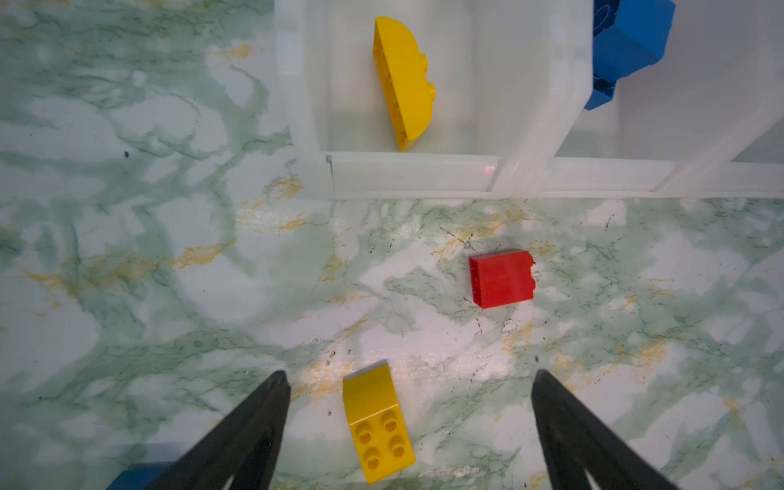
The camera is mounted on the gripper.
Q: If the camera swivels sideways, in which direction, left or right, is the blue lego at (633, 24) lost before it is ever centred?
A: left
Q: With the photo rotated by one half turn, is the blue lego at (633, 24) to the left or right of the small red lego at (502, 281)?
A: left
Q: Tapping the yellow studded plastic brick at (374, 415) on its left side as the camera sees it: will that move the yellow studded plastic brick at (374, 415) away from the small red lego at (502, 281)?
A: no
